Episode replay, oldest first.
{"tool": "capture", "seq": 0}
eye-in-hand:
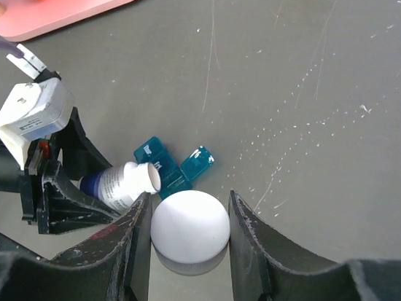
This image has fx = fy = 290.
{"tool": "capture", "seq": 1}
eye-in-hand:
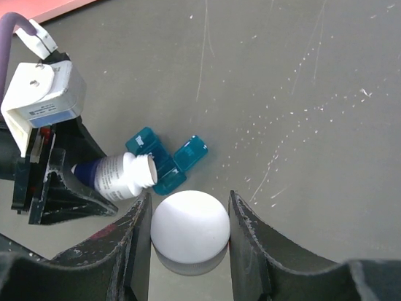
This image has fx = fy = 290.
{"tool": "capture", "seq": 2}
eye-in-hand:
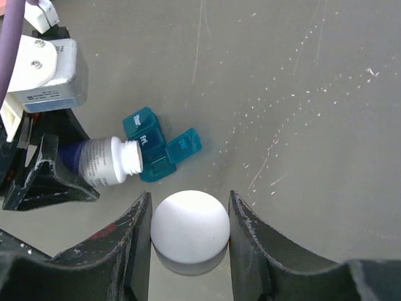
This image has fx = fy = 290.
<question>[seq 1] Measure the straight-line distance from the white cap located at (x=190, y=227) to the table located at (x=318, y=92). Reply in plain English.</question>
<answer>Approximately 0.275 meters.</answer>
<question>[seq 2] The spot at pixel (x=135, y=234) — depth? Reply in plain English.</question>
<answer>Around 0.092 meters.</answer>
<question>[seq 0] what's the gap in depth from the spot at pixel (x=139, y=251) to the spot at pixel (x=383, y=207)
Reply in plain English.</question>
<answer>That's about 0.208 meters.</answer>
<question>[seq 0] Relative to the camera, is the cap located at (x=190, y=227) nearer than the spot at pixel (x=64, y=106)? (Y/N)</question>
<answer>Y.</answer>
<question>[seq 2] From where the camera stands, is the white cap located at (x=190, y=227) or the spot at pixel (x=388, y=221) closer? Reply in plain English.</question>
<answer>Should be the white cap located at (x=190, y=227).</answer>
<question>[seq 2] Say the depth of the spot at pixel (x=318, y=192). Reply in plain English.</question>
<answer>It's 0.279 meters away.</answer>
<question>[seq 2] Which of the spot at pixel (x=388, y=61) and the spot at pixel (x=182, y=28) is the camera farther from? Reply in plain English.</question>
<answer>It would be the spot at pixel (x=182, y=28).</answer>
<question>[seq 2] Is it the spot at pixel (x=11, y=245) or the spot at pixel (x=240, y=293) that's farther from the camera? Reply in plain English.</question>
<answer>The spot at pixel (x=11, y=245) sits farther back.</answer>
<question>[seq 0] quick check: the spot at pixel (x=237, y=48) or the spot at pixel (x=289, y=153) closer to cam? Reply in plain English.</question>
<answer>The spot at pixel (x=289, y=153), I think.</answer>
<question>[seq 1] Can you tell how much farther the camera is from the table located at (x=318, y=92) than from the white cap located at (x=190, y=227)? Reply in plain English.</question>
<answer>Depth difference is 0.209 meters.</answer>
